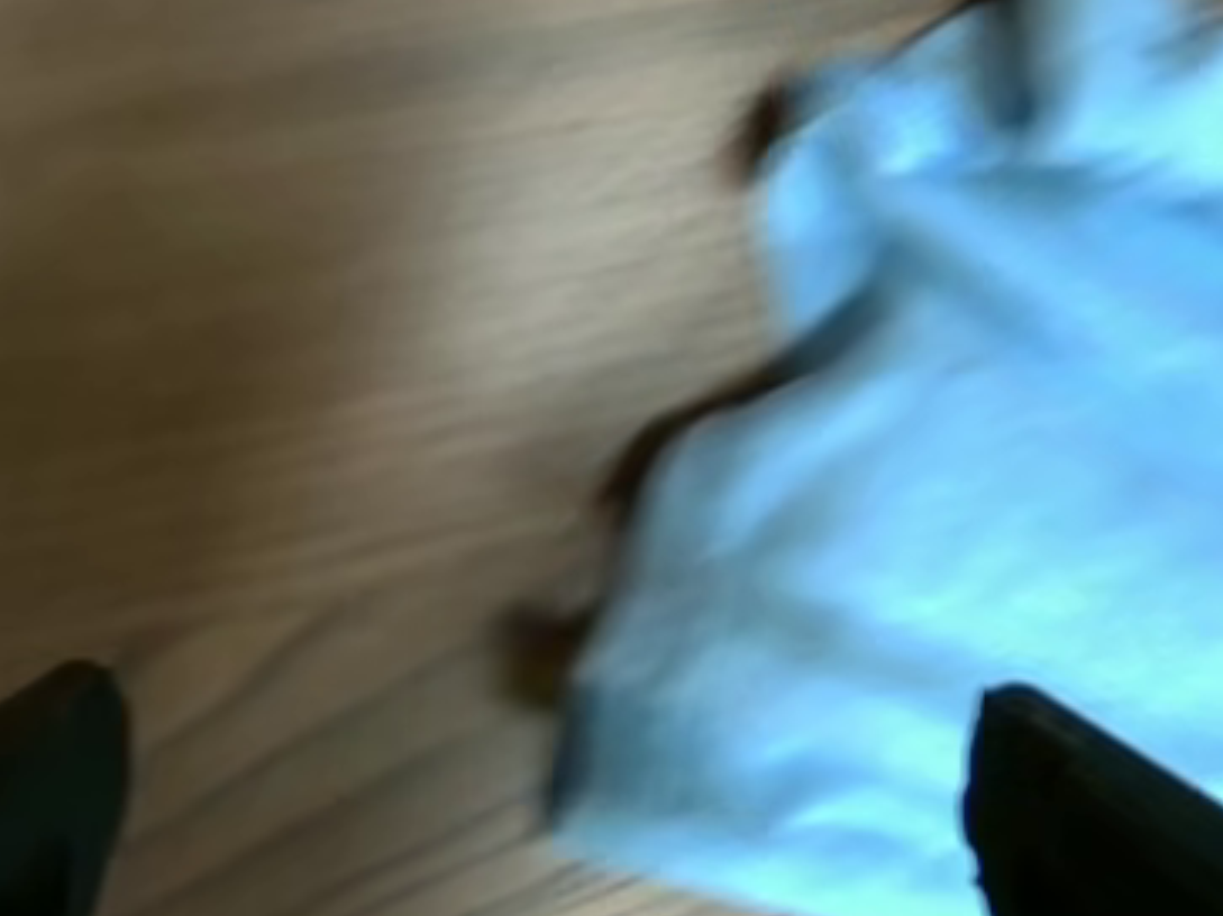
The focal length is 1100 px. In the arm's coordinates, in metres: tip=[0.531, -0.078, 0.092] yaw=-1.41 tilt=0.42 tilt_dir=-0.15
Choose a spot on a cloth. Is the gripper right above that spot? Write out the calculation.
Cloth: pixel (1177, 466)
Where the gripper would land: (475, 495)
Gap right in the image: about 0.112 m
Gap up in the image: about 0.008 m
Image right, in the arm's axes = (cos(yaw), sin(yaw)) = (cos(-1.41), sin(-1.41)) = (0.160, -0.987)
Image up, in the arm's axes = (-sin(yaw), cos(yaw)) = (0.987, 0.160)
Move = gap right * image right + gap up * image up = 0.112 * (0.160, -0.987) + 0.008 * (0.987, 0.160) = (0.026, -0.109) m
Target = tip + move = (0.531, -0.078) + (0.026, -0.109) = (0.557, -0.187) m
Length of the move = sqrt(0.026^2 + (-0.109)^2) = 0.112 m
Lined up (within 0.02 m)? 0.112 >= 0.02, so no
